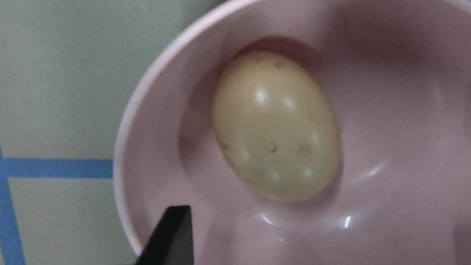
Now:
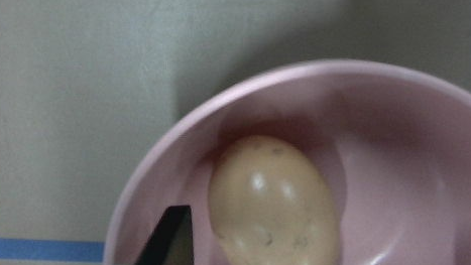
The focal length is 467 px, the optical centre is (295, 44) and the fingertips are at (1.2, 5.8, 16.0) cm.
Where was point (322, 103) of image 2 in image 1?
[322, 18]
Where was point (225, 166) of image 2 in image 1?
[228, 80]
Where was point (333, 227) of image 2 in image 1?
[334, 137]
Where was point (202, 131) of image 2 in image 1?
[202, 46]
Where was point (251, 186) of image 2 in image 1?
[254, 99]
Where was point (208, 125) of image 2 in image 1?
[208, 40]
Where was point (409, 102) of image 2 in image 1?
[412, 16]
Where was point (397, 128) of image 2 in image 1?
[398, 45]
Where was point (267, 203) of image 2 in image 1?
[270, 114]
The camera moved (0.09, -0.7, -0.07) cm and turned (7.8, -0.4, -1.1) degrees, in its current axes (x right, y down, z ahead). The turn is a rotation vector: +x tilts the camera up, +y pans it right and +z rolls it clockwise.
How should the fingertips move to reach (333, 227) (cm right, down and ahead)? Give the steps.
In image 1: (334, 137)
Lens distortion: small
With the camera's turn undone = (334, 137) rotated by (-7.8, 0.4, 1.1) degrees = (336, 206)
Parallax in y = 206 − 227 = -21 px
Pixels from centre = 206 − 44 = 162 px
Depth = (focal length × move down − pixels from centre × move ahead) / parallax = (467 × (-0.7) − 162 × (-0.07)) / (-21) = (-326.9 − (-11.34)) / (-21) = -315.56 / (-21) = 15.0 cm
Right of the camera = (x − centre x) × depth / focal length = (333 − 295) × 15.0 / 467 = 1.2 cm
Down from the camera = (y − centre y) × depth / focal length = (227 − 44) × 15.0 / 467 = 5.9 cm
From the fingertips = (right, down, depth) − fingertips = (1.2, 5.9, 15.0) − (1.2, 5.8, 16.0) = (0.0, 0.1, -1.0) cm
Between the fingers? yes
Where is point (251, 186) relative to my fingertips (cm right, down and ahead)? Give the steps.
In image 1: (254, 99)
Lens distortion: small
With the camera's turn undone = (254, 99) rotated by (-7.8, 0.4, 1.1) degrees = (255, 164)
Parallax in y = 164 − 186 = -22 px
Pixels from centre = 164 − 44 = 120 px
Depth = (focal length × move down − pixels from centre × move ahead) / parallax = (467 × (-0.7) − 120 × (-0.07)) / (-22) = (-326.9 − (-8.4)) / (-22) = -318.5 / (-22) = 14.5 cm
Right of the camera = (x − centre x) × depth / focal length = (251 − 295) × 14.5 / 467 = -1.4 cm
Down from the camera = (y − centre y) × depth / focal length = (186 − 44) × 14.5 / 467 = 4.4 cm
From the fingertips = (right, down, depth) − fingertips = (-1.4, 4.4, 14.5) − (1.2, 5.8, 16.0) = (-2.6, -1.4, -1.5) cm
Between the fingers? maybe
